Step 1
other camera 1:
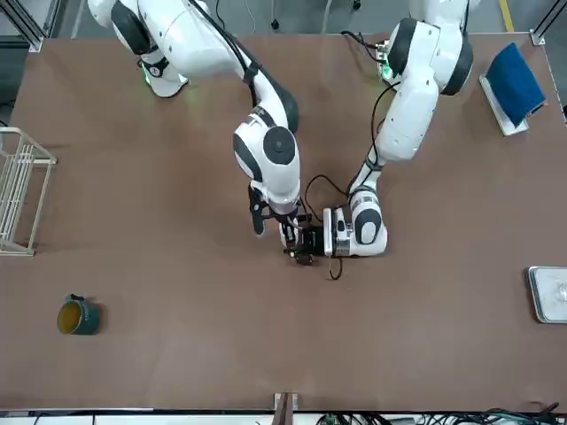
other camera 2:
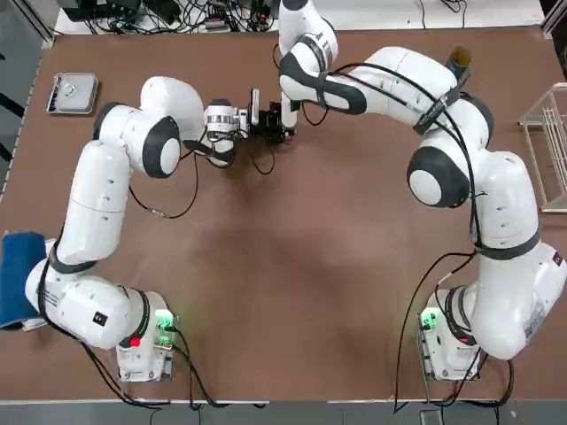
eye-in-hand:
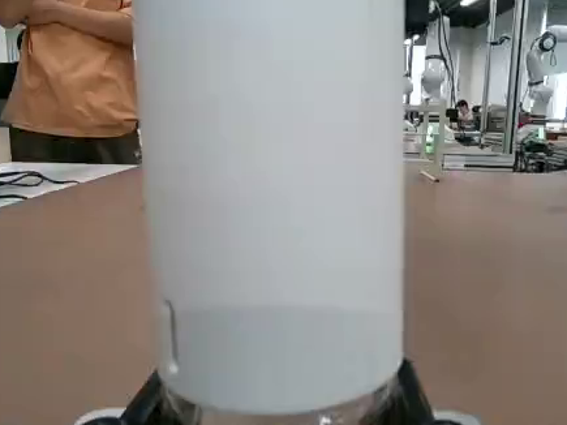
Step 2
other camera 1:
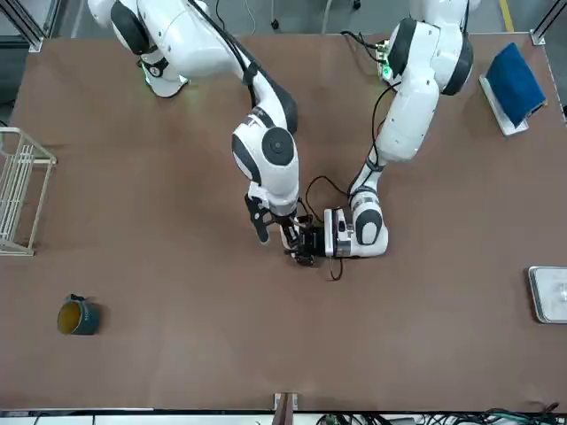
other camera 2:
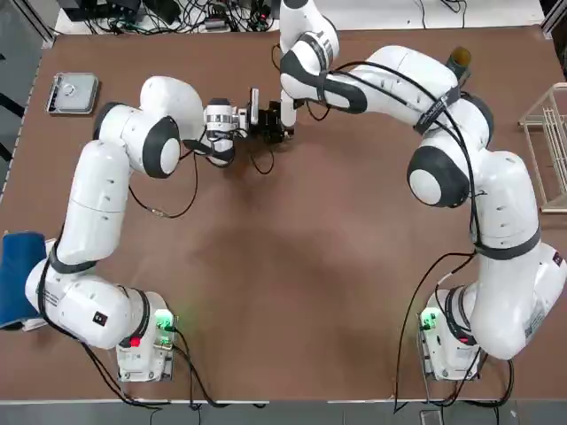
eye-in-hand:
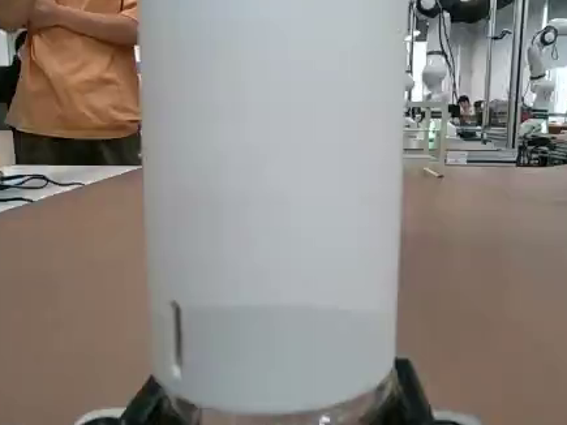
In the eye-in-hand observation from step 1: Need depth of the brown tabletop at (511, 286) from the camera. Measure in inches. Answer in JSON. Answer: {"estimate_in": 16.1}
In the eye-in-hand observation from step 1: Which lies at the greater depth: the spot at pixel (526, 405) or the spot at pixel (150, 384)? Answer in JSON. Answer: {"estimate": "spot at pixel (526, 405)"}
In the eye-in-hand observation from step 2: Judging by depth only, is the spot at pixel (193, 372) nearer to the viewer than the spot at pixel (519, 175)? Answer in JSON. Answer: {"estimate": true}
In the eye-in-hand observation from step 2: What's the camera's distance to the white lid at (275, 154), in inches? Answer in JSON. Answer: {"estimate_in": 3.7}
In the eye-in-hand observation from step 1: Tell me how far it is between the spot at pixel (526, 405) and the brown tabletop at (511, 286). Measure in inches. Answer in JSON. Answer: {"estimate_in": 7.5}
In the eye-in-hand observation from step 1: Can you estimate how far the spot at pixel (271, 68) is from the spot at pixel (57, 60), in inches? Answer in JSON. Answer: {"estimate_in": 64.1}
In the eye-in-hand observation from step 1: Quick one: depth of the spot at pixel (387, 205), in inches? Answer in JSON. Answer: {"estimate_in": 4.2}
